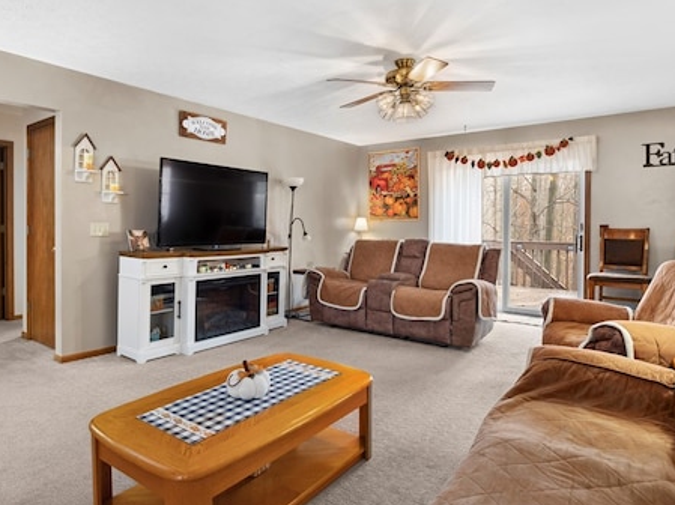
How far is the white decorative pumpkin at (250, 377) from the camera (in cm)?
182.5
